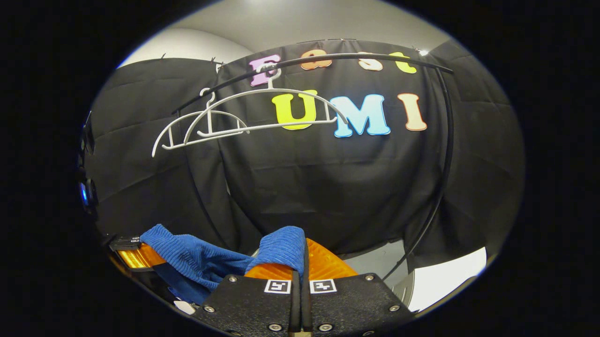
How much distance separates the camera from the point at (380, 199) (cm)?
93.4 centimeters
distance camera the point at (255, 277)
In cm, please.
7.5 centimeters
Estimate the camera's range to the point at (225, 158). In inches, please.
43.4 inches
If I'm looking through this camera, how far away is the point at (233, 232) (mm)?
1216 millimeters
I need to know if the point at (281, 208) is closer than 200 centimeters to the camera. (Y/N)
Y
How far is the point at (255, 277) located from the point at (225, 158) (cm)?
120.1 centimeters
